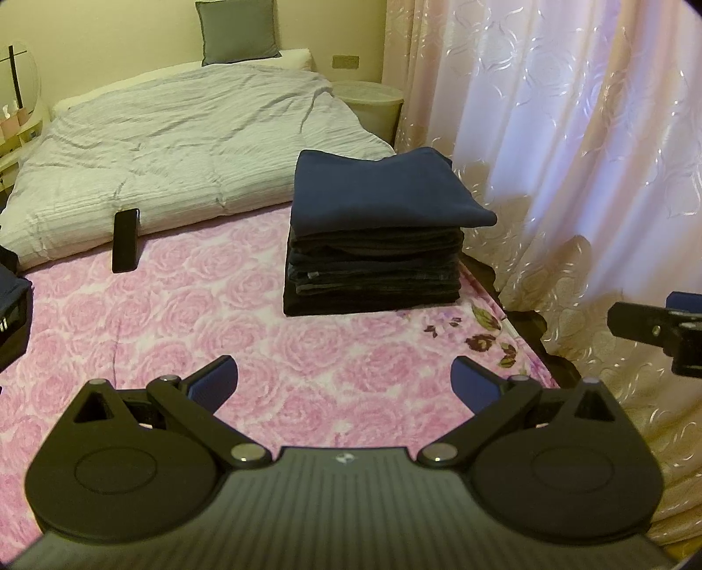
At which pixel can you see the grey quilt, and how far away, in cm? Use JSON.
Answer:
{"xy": [184, 145], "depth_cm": 96.6}

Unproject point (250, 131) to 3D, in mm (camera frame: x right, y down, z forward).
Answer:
(-316, -493, 991)

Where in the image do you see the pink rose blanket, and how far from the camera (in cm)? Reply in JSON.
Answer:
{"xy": [176, 325], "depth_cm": 61.6}

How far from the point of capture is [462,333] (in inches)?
24.36

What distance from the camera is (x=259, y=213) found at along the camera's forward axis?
34.45 inches

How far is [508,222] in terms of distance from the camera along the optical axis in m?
1.254

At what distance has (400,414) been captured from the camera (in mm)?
511

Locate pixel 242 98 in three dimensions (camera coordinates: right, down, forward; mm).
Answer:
(-399, -707, 1105)

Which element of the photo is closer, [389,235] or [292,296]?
[389,235]

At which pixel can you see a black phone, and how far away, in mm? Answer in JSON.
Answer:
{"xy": [125, 240], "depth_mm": 691}

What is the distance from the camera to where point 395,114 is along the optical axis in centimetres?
164.9

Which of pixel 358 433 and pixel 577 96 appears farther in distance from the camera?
pixel 577 96

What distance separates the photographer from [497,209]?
1261 millimetres

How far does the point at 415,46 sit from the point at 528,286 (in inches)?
49.56

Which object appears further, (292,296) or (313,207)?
(292,296)

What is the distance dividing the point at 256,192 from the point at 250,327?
37.8 cm

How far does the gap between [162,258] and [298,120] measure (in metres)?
0.643

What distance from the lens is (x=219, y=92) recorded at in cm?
112.4

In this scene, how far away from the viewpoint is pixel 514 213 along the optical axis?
47.45 inches

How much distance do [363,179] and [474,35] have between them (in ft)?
3.473
